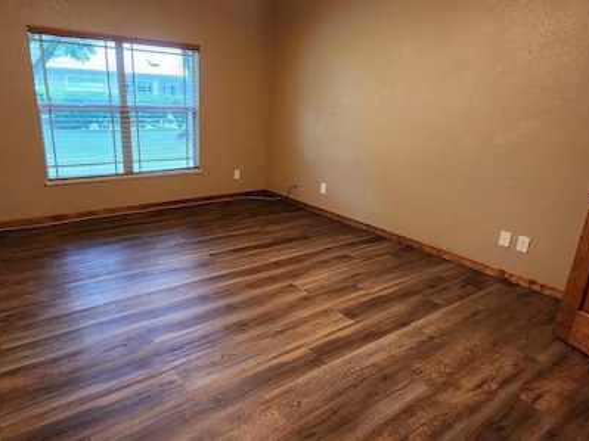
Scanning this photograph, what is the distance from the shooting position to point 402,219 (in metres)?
3.77

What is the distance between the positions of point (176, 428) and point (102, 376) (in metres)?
0.49

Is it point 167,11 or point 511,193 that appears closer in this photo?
point 511,193

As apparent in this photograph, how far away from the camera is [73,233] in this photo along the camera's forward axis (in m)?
3.43

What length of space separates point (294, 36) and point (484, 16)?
2097 mm

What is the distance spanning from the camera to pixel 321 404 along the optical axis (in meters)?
1.69

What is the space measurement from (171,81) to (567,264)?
381cm

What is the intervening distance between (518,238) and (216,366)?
2.36 meters

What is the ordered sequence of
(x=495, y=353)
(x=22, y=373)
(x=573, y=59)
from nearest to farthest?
(x=22, y=373)
(x=495, y=353)
(x=573, y=59)

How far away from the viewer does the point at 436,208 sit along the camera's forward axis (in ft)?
11.5

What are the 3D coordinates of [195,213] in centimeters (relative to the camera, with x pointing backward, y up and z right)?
(-432, 8, -112)

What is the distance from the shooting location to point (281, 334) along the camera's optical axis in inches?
85.5

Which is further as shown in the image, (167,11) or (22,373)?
(167,11)

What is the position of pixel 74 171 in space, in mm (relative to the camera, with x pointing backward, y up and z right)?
(-3745, 486, -2199)

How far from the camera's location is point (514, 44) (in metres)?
2.84

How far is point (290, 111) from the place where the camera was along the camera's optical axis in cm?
472

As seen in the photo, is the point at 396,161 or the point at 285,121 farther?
the point at 285,121

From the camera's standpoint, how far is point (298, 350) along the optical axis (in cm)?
204

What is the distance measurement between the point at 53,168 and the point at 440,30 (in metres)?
3.60

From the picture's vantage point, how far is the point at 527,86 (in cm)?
282

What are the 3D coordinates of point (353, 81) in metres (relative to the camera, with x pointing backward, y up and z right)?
(-3.92, 1.35, 0.55)

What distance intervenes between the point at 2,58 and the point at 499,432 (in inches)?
164

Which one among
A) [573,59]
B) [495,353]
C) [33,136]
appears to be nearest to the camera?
[495,353]
